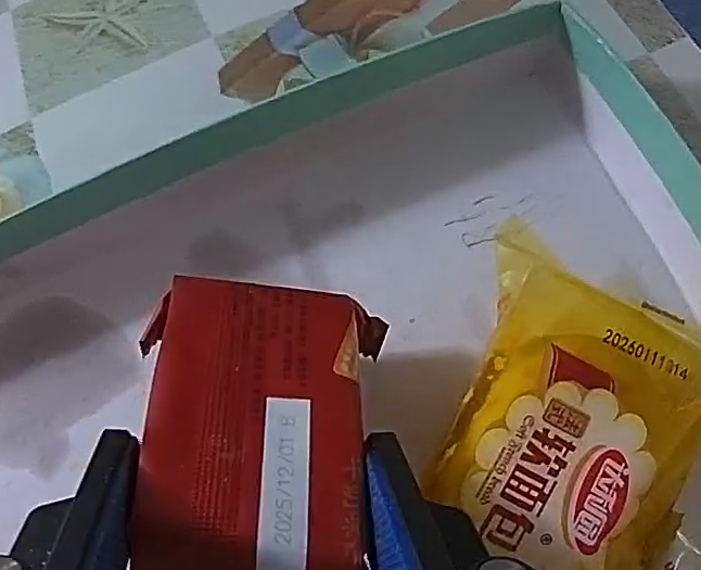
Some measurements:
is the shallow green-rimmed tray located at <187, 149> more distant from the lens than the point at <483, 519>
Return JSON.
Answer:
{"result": true}
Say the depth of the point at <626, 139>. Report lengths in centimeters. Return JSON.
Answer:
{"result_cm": 16.9}
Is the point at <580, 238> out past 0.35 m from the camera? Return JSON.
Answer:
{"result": false}
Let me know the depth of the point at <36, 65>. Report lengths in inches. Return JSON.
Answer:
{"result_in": 8.0}
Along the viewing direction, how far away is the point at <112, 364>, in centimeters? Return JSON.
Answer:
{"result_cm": 16.4}
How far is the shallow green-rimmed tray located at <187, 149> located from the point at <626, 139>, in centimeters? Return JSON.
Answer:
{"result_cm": 11.7}
